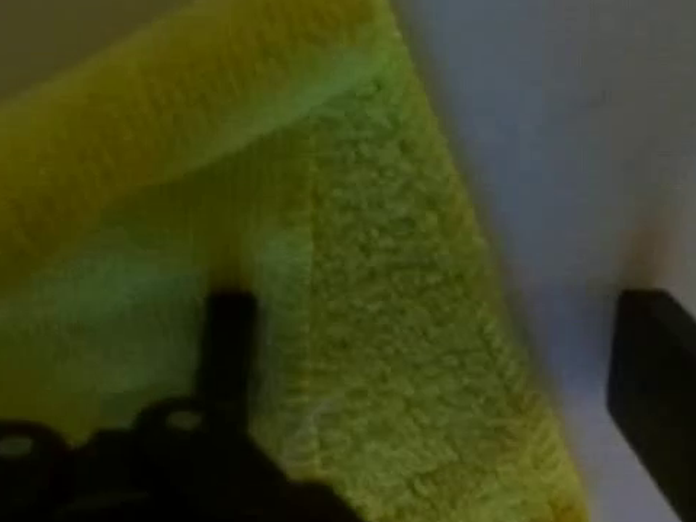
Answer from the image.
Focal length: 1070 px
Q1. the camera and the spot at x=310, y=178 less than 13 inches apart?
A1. Yes

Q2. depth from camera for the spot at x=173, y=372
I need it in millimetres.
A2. 158 millimetres

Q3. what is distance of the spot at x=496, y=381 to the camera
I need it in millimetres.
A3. 171 millimetres

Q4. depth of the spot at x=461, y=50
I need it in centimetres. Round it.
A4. 15 centimetres

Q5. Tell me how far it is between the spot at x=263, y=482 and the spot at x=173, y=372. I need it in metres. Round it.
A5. 0.06 metres

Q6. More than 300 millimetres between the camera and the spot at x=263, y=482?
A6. No

